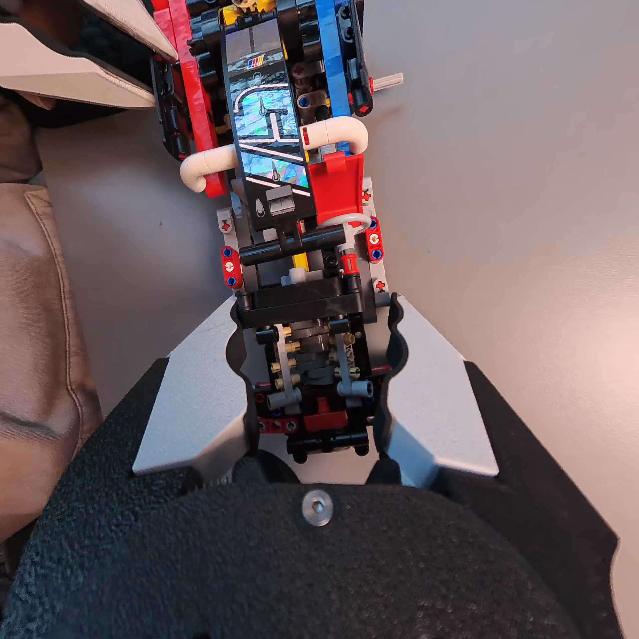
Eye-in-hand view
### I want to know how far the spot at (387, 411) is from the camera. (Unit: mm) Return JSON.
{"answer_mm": 72}

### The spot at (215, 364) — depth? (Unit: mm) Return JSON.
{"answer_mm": 87}

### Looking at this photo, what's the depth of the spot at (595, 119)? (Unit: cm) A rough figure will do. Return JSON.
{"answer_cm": 12}

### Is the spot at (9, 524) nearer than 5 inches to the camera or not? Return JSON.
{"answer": false}

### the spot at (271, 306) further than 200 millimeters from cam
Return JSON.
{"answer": false}

